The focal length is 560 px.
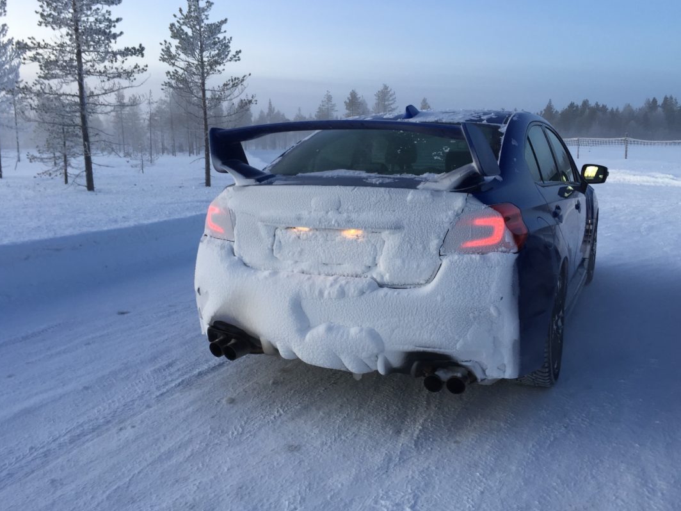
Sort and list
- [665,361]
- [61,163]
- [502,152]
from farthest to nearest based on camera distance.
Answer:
[61,163] > [665,361] > [502,152]

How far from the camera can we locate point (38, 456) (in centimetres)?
255

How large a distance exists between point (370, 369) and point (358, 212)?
2.40ft

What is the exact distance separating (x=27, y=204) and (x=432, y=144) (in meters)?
12.1

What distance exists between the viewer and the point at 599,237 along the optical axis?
8336 mm

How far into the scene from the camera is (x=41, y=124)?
27.9 m

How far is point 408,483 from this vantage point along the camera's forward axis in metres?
2.29

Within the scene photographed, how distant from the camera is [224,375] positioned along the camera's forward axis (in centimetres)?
343

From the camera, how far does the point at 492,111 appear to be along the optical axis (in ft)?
12.2

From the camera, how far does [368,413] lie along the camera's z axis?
115 inches

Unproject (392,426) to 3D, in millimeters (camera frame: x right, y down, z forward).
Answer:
(260, 853, 2783)

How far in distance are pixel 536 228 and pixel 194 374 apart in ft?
7.11

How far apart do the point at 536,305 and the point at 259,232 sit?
1.38m

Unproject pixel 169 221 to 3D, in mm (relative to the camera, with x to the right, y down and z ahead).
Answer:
(-2576, -518, 8478)

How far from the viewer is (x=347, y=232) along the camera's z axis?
2.59m

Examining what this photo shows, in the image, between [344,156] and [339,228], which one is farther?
[344,156]

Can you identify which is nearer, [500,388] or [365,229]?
[365,229]

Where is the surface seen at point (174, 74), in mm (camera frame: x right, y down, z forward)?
(-8449, -9204, 28524)

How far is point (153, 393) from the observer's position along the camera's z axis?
10.4 feet

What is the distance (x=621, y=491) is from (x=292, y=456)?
1.37 meters

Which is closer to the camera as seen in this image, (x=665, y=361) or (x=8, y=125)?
(x=665, y=361)

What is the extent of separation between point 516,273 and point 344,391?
4.11ft

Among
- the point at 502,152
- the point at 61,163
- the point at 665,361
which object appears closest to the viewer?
the point at 502,152
